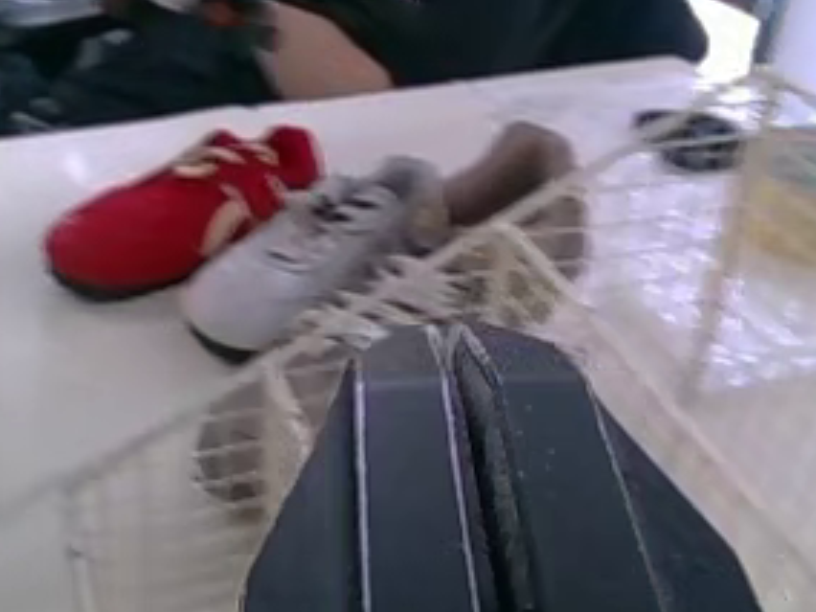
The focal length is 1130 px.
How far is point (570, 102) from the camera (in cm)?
85.1
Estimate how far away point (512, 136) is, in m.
0.572
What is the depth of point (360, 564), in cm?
6.6
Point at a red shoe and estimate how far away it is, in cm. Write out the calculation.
Location: (150, 231)
Opposite edges: (62, 280), (313, 146)
Size in the image = sqrt((313 - 62)**2 + (280 - 146)**2) = 285 px
Actual size ~ 16.2 cm
Distance = focal length * actual size / size in the image = 1130 * 16.2 / 285 = 64.2 cm
